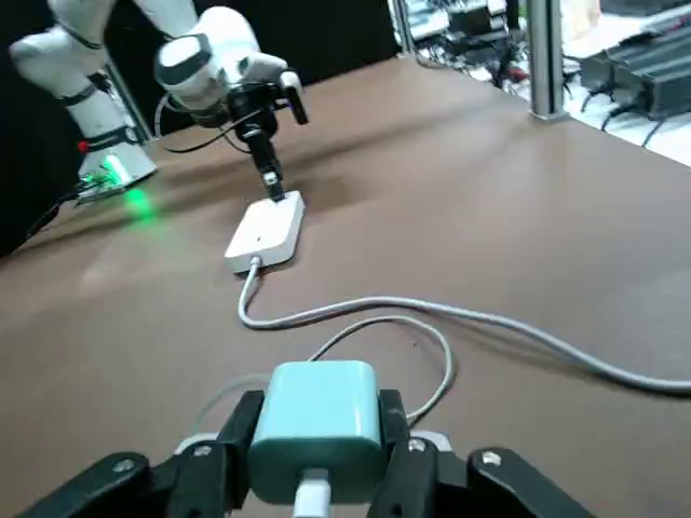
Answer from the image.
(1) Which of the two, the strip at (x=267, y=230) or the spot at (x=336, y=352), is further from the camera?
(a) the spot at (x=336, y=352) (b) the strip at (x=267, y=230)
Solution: b
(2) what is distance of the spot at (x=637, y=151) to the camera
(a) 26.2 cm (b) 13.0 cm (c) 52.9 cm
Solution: c
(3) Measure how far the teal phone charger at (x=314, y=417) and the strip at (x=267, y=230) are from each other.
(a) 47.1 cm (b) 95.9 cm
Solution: a
